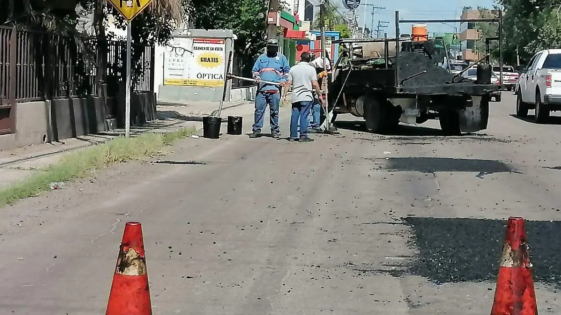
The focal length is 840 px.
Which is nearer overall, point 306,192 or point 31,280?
point 31,280

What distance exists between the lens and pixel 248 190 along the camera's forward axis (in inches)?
392

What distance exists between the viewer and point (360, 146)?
49.7 feet

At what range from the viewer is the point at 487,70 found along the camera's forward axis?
1691 cm

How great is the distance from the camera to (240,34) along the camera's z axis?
108 ft

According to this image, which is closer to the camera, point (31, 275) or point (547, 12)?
point (31, 275)

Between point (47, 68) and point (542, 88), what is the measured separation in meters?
12.5

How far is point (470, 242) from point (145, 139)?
7.68 meters

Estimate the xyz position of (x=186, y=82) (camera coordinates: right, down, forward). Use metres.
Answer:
(-3.26, -2.59, 29.03)

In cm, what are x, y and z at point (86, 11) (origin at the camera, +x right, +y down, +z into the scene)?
(-407, -307, 1762)

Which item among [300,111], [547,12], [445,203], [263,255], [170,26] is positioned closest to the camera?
[263,255]

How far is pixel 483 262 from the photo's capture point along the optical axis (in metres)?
6.49

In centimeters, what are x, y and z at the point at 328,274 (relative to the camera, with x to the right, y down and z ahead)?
(35, 86, 619)

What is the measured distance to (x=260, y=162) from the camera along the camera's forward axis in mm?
12509

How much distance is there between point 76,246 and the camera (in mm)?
6998

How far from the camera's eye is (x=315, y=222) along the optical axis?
814 centimetres

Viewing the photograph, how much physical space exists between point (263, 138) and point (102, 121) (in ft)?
10.7

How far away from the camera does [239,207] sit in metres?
8.89

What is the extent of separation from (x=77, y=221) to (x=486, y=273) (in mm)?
3918

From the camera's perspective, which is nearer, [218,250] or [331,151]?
[218,250]

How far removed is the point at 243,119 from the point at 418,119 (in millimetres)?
5912

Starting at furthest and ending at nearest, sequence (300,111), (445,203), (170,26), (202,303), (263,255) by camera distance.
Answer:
(170,26)
(300,111)
(445,203)
(263,255)
(202,303)

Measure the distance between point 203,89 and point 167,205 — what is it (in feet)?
66.7
